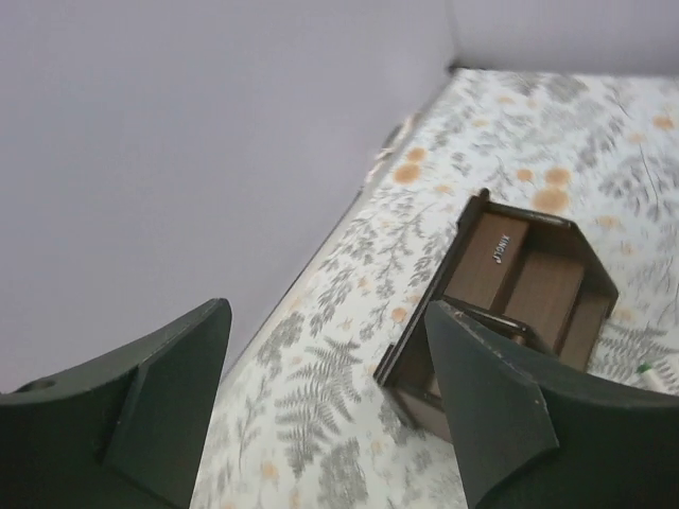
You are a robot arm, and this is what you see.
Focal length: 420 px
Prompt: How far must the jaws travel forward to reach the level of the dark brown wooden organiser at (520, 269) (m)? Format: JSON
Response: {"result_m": 0.148}

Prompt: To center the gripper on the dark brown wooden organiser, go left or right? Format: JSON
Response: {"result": "right"}

